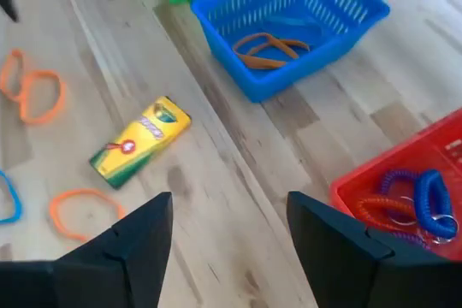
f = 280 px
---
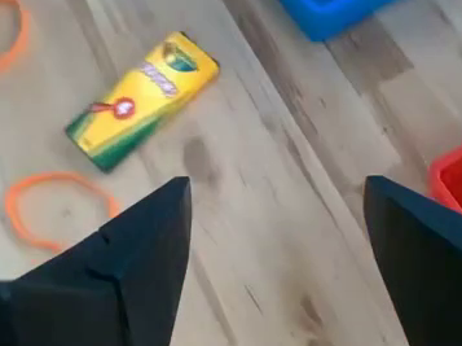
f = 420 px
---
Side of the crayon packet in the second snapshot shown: left.
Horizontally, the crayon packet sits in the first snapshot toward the left.
